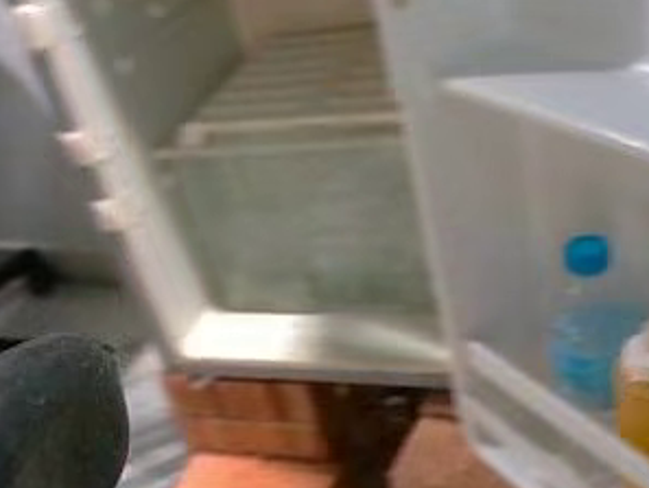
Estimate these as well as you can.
The distance from the camera to the spot at pixel (156, 154) is 97 centimeters.
The distance from the camera to the spot at pixel (394, 414) is 113 centimeters.
The distance from the camera to the spot at pixel (75, 47) is 87 centimeters.
The distance from the camera to the spot at pixel (25, 14) is 83 centimeters.
The distance from the camera to the spot at pixel (232, 202) is 97 centimeters.
